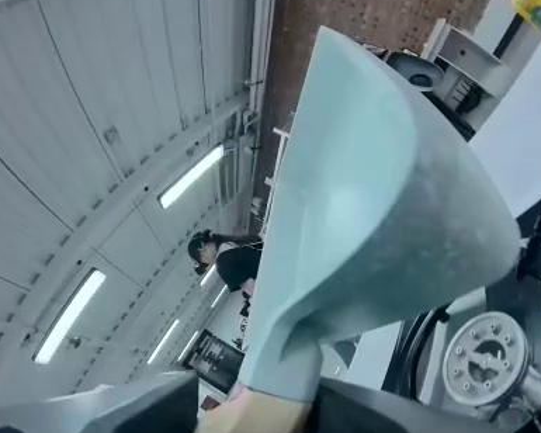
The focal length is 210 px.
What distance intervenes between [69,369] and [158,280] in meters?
2.081

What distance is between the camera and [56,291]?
4.890 ft

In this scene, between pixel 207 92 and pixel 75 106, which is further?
pixel 207 92

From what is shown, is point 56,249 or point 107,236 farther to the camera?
point 107,236

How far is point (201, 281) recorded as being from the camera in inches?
175.67

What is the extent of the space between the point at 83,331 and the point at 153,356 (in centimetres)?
245.6

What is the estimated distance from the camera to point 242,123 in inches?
137.90

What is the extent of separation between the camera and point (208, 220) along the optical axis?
13.974 feet

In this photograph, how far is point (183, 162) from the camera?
2936 millimetres

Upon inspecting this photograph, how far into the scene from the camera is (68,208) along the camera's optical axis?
150.1 centimetres

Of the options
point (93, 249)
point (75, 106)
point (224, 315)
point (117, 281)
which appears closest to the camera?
point (75, 106)

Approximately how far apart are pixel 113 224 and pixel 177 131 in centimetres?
139.3

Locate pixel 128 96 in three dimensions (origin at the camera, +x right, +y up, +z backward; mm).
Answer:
(-1265, 1206, -1716)

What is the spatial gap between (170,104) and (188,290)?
12.699 feet

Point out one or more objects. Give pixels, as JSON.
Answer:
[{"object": "pan", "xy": [382, 193]}]

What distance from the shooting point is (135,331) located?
312.3 centimetres

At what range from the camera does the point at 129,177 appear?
2110mm

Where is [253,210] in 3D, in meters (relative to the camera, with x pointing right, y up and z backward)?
(-0.356, 0.142, -4.610)
